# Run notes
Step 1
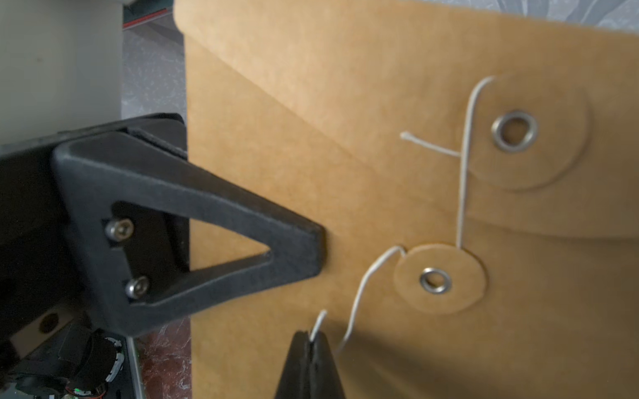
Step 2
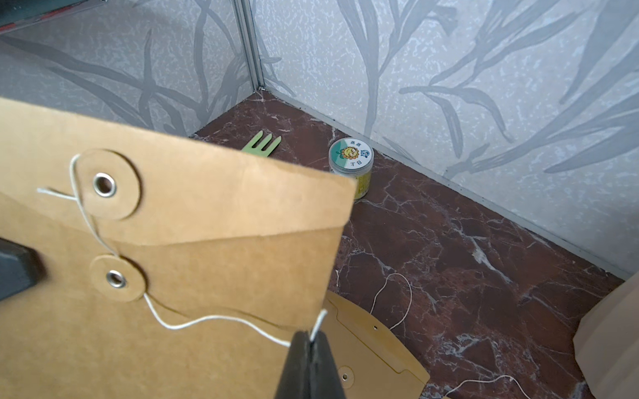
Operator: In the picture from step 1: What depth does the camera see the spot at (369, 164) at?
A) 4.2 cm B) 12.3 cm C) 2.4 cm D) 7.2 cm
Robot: D) 7.2 cm
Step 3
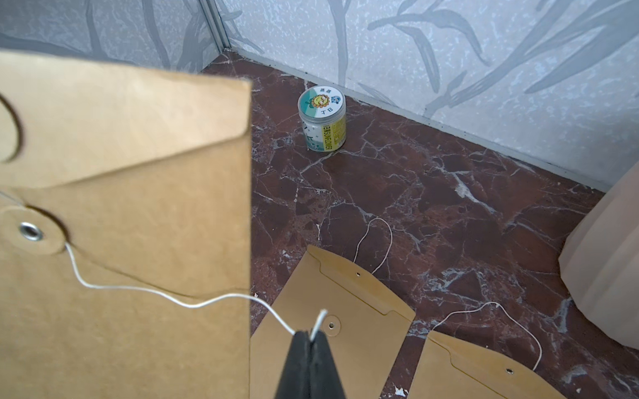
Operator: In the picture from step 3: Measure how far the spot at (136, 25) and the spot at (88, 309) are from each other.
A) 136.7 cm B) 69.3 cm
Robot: B) 69.3 cm
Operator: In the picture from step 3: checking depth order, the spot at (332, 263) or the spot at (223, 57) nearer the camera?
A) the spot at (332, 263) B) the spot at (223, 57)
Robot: A) the spot at (332, 263)
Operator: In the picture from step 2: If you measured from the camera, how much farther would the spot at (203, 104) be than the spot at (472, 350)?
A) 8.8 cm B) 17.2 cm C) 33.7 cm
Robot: C) 33.7 cm
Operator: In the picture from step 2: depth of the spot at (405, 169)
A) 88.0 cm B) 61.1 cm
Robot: B) 61.1 cm
